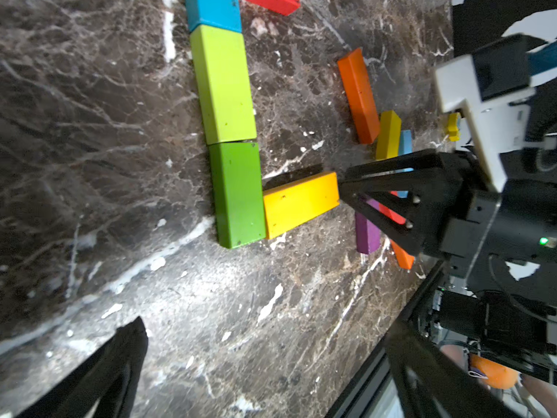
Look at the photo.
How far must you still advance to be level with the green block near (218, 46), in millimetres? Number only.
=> 99
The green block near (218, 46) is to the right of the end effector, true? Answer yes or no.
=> No
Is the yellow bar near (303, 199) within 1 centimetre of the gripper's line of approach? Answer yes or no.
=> No
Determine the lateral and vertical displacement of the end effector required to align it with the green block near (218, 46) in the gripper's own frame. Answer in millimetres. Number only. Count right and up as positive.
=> -25, 94
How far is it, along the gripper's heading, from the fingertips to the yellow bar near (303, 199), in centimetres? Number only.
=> 10.6
